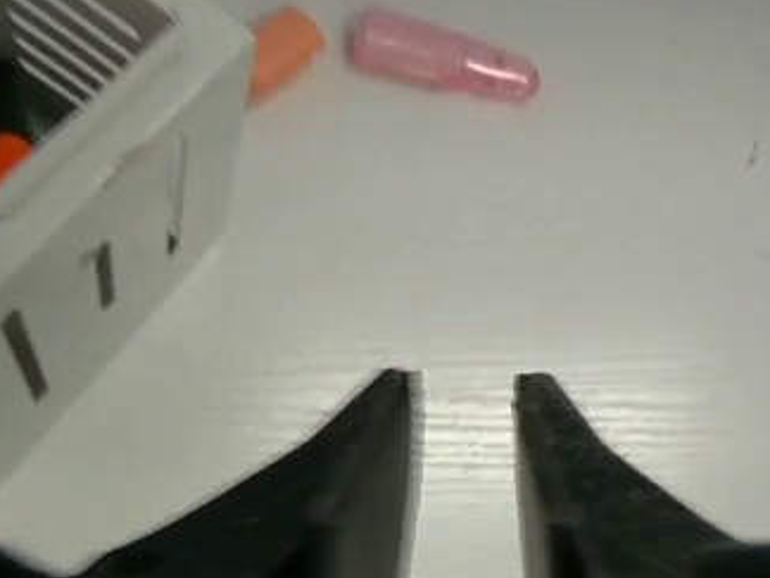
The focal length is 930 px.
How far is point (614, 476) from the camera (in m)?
0.10
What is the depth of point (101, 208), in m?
0.23
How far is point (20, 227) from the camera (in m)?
0.21
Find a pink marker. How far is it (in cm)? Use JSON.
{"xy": [395, 46], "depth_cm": 39.9}
